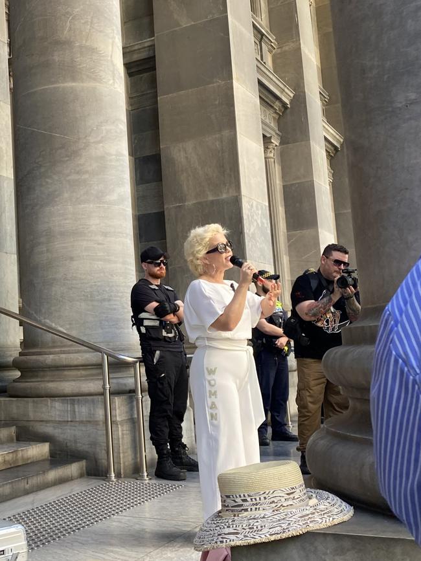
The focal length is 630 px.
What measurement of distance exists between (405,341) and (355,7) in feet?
9.54

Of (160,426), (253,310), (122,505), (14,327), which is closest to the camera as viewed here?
(253,310)

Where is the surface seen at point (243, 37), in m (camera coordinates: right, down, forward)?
(0.60, -4.35, 11.30)

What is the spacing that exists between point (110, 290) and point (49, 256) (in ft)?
2.52

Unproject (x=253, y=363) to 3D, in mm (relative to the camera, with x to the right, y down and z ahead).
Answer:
(278, 540, 4082)

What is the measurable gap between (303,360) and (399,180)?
316 centimetres

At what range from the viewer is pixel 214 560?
2.92 metres

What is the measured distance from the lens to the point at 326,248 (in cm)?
581

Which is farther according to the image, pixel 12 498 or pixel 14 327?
pixel 14 327

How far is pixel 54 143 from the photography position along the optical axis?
23.4 ft

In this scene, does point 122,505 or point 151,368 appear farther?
point 151,368

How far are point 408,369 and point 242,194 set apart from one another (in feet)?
32.1

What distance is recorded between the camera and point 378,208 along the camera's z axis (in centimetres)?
307

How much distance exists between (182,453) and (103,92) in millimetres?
4169

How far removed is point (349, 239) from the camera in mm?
19125

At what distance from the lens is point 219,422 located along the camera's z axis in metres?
3.80

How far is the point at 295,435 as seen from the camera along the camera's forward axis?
27.4 ft

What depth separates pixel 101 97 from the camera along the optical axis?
7301mm

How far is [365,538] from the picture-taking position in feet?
7.39

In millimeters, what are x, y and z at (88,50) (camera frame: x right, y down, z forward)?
(-1419, -2673, 7344)

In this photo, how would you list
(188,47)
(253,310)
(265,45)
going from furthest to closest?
1. (265,45)
2. (188,47)
3. (253,310)

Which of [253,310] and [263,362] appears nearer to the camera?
[253,310]

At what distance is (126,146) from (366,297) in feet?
16.5
